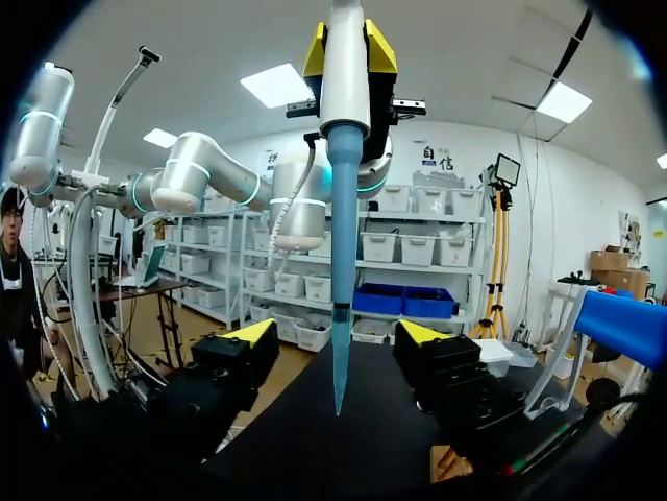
is the camera less than 3 metres away from pixel (x=426, y=64)
Return a boolean.
true
the depth at pixel (x=371, y=179), in meters?
roughly 0.306 metres
Estimate the camera's range to pixel (x=347, y=312). Give it in meters.
roughly 0.095 metres
